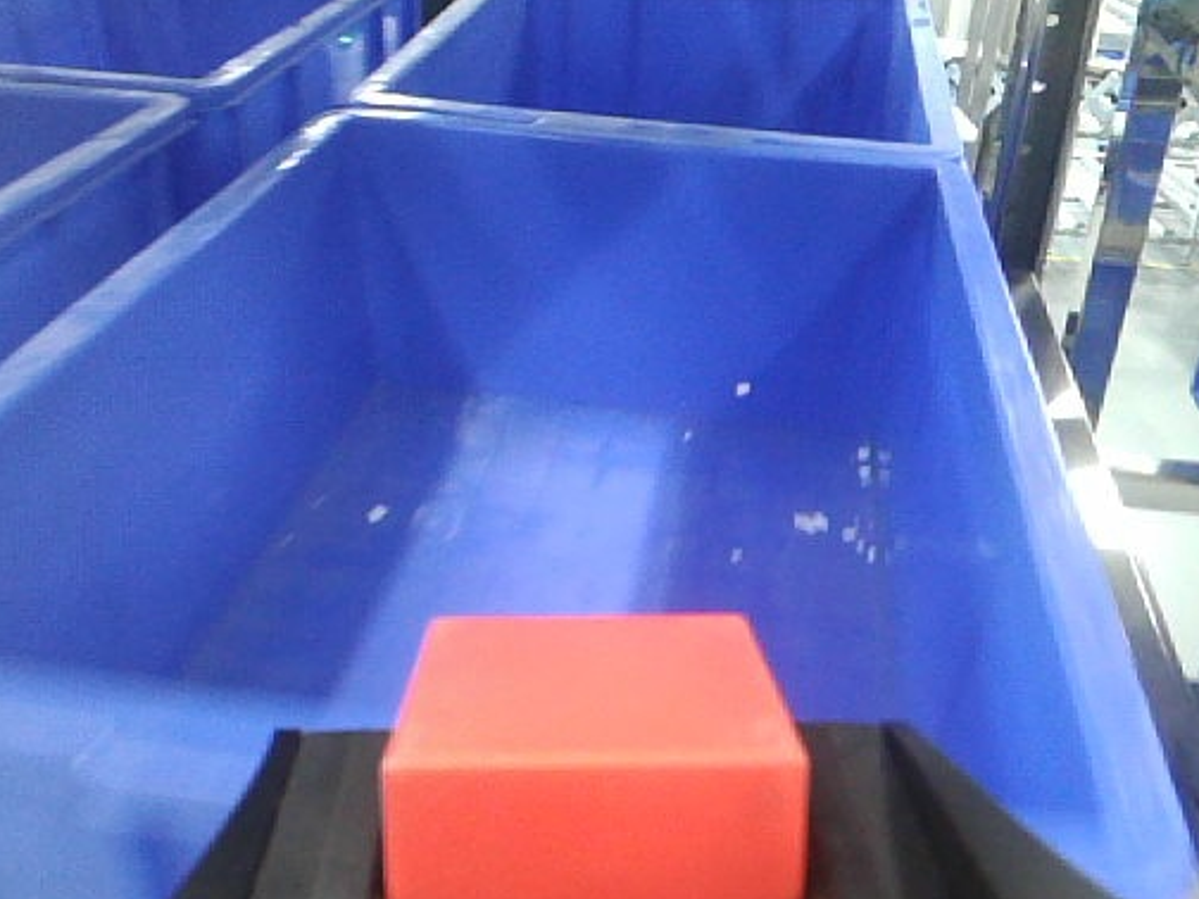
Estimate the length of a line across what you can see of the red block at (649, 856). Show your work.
Physical size ≈ 3.4 cm
Endpoints: (384, 856), (807, 856)
Apparent size = 807 − 384 = 423 px
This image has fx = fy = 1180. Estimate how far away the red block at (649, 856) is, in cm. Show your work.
Depth = focal length × physical size / apparent size = 1180 × 3.4 / 423 = 9.5 cm
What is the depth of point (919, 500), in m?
0.545
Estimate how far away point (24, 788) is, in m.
0.272
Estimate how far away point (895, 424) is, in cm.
64.5
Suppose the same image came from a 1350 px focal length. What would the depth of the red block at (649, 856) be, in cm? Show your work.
Depth = focal length × physical size / apparent size = 1350 × 3.4 / 423 = 10.9 cm
